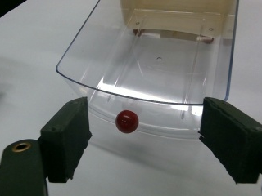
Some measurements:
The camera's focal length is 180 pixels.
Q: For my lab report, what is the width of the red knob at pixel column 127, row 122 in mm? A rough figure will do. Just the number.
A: 16
